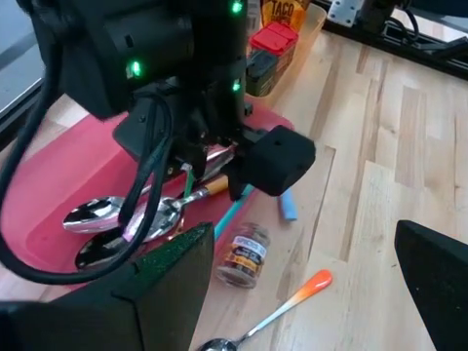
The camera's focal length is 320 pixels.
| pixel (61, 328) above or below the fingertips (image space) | below |
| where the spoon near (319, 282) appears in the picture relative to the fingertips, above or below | below |
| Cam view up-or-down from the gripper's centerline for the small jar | down |
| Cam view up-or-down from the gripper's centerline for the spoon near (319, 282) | down |
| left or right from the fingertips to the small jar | left |
